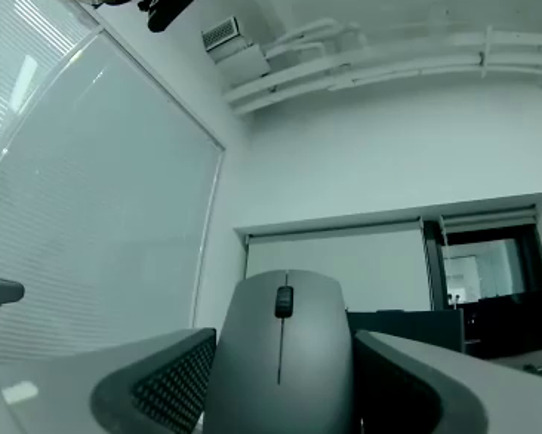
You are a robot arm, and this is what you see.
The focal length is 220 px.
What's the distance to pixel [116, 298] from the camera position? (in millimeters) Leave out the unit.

888

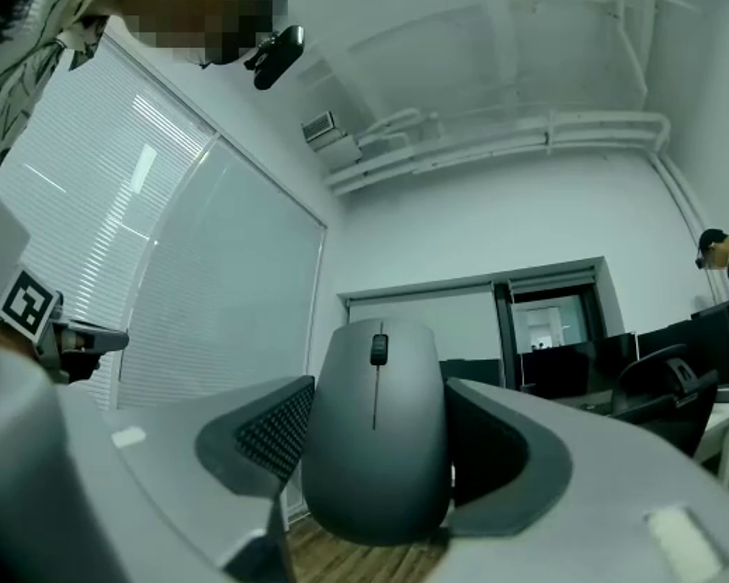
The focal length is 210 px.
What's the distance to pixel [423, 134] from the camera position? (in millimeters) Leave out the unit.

1596

